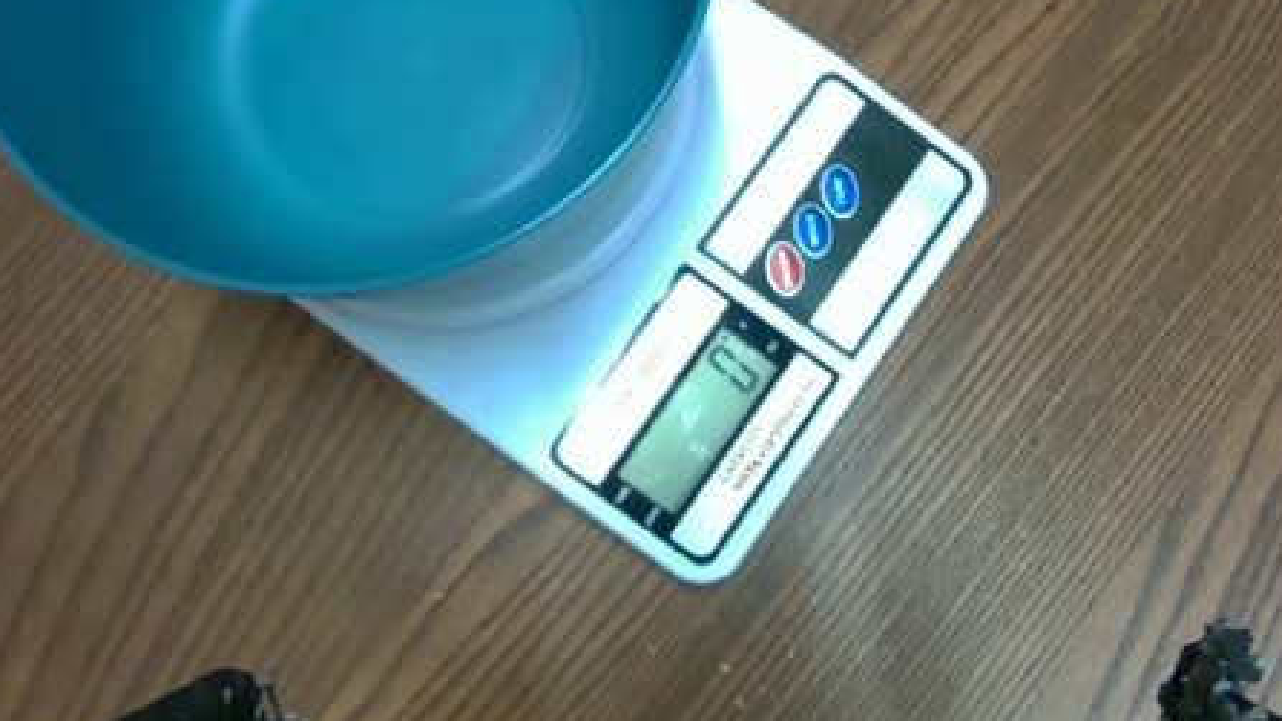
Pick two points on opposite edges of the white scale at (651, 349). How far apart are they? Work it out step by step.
True size ~ 15.1 cm
Edge pixels: (506, 455), (808, 39)
Size in the image = sqrt((808 - 506)**2 + (455 - 39)**2) = 514 px
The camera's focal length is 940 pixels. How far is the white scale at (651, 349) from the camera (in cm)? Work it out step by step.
Distance = focal length * true size / size in the image = 940 * 15.1 / 514 = 27.6 cm
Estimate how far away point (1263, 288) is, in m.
0.291
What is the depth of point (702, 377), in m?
0.267
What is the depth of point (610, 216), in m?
0.251
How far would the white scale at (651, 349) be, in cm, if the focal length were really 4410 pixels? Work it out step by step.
Distance = focal length * true size / size in the image = 4410 * 15.1 / 514 = 129.6 cm
